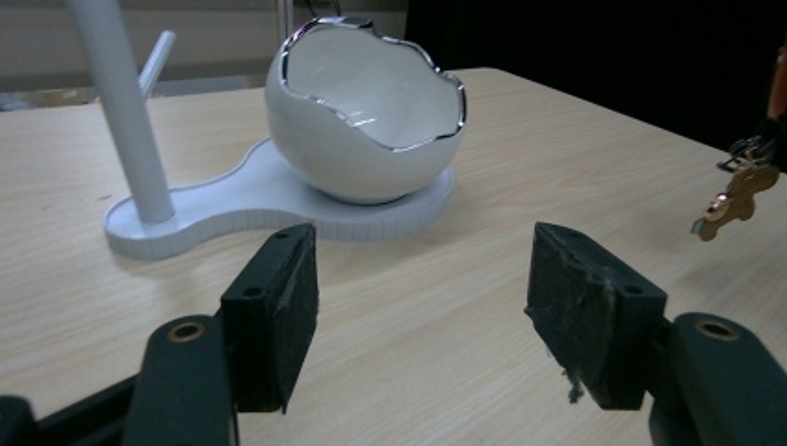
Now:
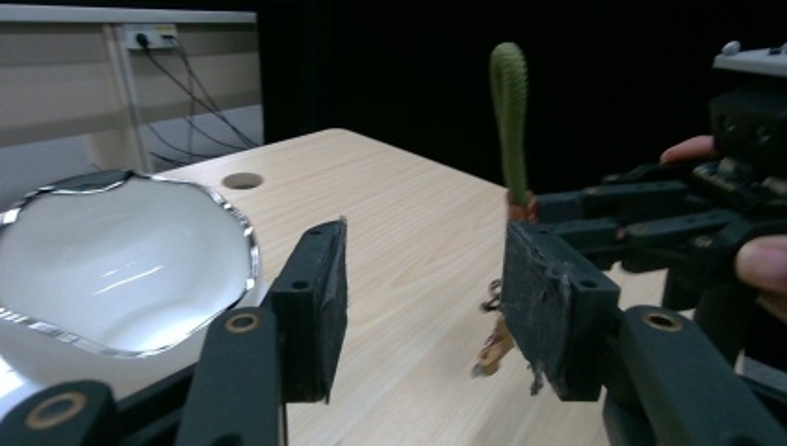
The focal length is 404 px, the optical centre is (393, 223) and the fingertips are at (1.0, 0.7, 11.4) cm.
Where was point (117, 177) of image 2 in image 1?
[364, 22]
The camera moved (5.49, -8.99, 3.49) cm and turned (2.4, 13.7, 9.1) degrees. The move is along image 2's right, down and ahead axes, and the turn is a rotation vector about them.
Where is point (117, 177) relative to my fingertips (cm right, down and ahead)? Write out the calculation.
In image 1: (364, 22)
Lens distortion: small
Corrected for the turn = (364, 22) rotated by (-2.4, -13.7, -9.1) degrees = (233, 47)
Shift in y = 47 - 177 = -130 px
Pixels from centre = 47 - 223 = -176 px
Depth = (focal length * move down - pixels from centre * move ahead) / shift = (404 * (-8.99) - (-176) * 3.49) / (-130) = (-3631.96 - (-614.24)) / (-130) = -3017.72 / (-130) = 23.2 cm
Right of the camera ≈ -16.0 cm
Down from the camera ≈ -2.7 cm
From the fingertips = (right, down, depth) - fingertips = (-16.0, -2.7, 23.2) - (1.0, 0.7, 11.4) = (-17.0, -3.4, 11.8) cm
Is that point where the fingertips would close? no
